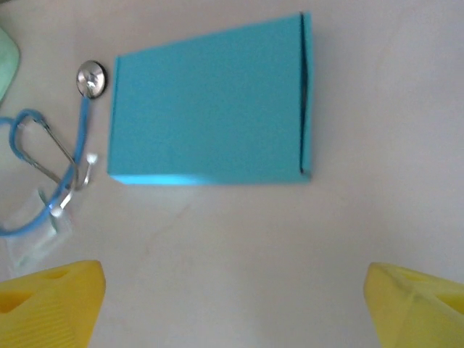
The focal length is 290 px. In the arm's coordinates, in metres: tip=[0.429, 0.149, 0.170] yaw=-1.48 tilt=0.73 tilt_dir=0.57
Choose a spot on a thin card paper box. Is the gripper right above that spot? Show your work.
Thin card paper box: at (212, 109)
Where the gripper would land: (304, 243)
Error right in the image ≈ -0.070 m
Error up in the image ≈ 0.114 m
Image right, in the arm's axes = (cos(yaw), sin(yaw)) = (cos(-1.48), sin(-1.48)) = (0.091, -0.996)
Image up, in the arm's axes = (-sin(yaw), cos(yaw)) = (0.996, 0.091)
Move = error right * image right + error up * image up = -0.070 * (0.091, -0.996) + 0.114 * (0.996, 0.091) = (0.107, 0.080) m
Target = tip + move = (0.429, 0.149) + (0.107, 0.080) = (0.536, 0.229) m
Distance to move = sqrt(0.107^2 + 0.080^2) = 0.134 m
Lined up (within 0.02 m)? 0.134 >= 0.02, so no
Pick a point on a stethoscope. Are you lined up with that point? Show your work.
Stethoscope: at (92, 79)
Where the gripper would land: (304, 243)
Error right in the image ≈ -0.242 m
Error up in the image ≈ 0.186 m
Image right, in the arm's axes = (cos(yaw), sin(yaw)) = (cos(-1.48), sin(-1.48)) = (0.091, -0.996)
Image up, in the arm's axes = (-sin(yaw), cos(yaw)) = (0.996, 0.091)
Move = error right * image right + error up * image up = -0.242 * (0.091, -0.996) + 0.186 * (0.996, 0.091) = (0.163, 0.258) m
Target = tip + move = (0.429, 0.149) + (0.163, 0.258) = (0.592, 0.407) m
Distance to move = sqrt(0.163^2 + 0.258^2) = 0.305 m
Lined up (within 0.02 m)? 0.305 >= 0.02, so no
